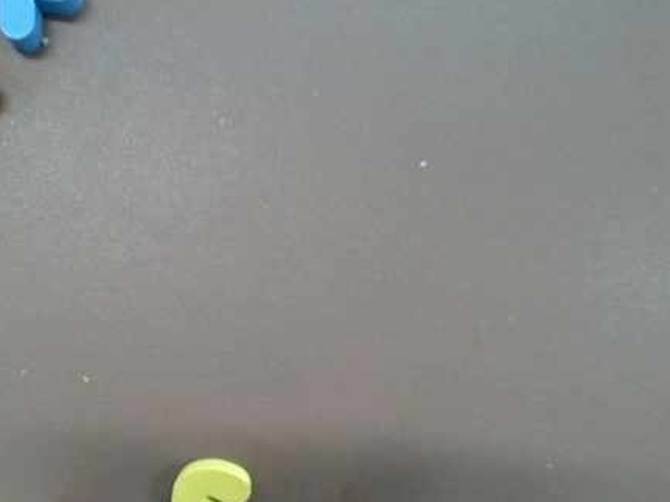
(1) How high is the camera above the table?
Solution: 0.154m.
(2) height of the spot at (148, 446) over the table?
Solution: 0.000m.
